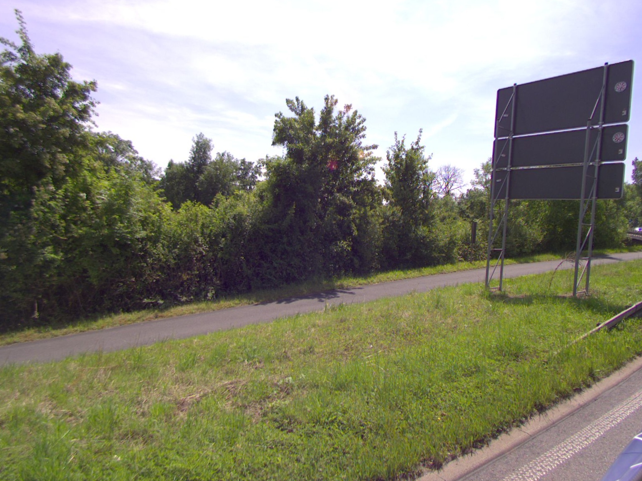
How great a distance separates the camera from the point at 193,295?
11624mm

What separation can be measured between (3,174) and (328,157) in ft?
31.1

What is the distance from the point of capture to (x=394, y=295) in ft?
33.7

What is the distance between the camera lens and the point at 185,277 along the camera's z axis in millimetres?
11464

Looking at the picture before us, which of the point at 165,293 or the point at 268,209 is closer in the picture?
the point at 165,293

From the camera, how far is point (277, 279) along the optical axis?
13147mm

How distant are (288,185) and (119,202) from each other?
5.26 m

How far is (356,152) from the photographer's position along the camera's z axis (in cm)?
1415

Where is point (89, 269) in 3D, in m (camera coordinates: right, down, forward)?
(-5.99, 0.72, 10.63)

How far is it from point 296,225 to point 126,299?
18.5 feet

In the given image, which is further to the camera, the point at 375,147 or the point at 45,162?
the point at 375,147

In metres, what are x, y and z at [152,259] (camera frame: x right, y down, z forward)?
(-4.89, 0.55, 11.98)

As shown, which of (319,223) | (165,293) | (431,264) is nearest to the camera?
(165,293)

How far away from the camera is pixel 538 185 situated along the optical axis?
10271 millimetres

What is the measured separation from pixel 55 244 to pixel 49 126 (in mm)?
3239

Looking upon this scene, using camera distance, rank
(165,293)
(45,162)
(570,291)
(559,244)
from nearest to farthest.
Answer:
(570,291), (45,162), (165,293), (559,244)

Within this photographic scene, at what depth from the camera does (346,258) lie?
1523 cm

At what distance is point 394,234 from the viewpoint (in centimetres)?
1707

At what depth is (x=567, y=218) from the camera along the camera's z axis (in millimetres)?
25050

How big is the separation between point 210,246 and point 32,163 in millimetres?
4983

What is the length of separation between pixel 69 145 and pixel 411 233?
12569mm

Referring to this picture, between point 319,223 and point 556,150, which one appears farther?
point 319,223

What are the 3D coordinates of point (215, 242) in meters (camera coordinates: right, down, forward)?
(-3.24, 0.05, 12.73)
